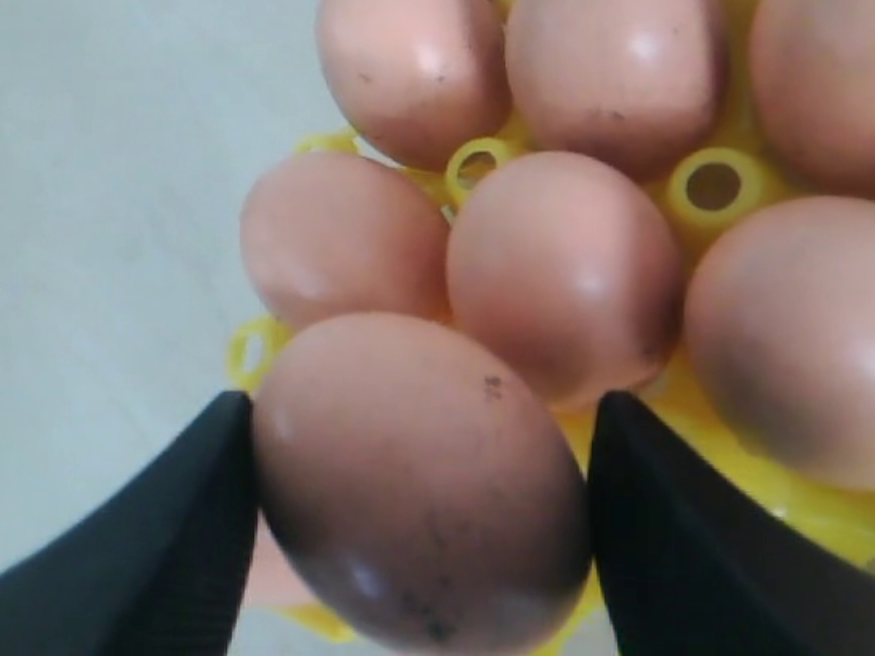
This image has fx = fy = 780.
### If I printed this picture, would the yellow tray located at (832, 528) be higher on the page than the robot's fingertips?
no

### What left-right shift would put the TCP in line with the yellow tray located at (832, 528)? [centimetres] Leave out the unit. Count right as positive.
6.6

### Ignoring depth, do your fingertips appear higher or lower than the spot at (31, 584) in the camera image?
higher

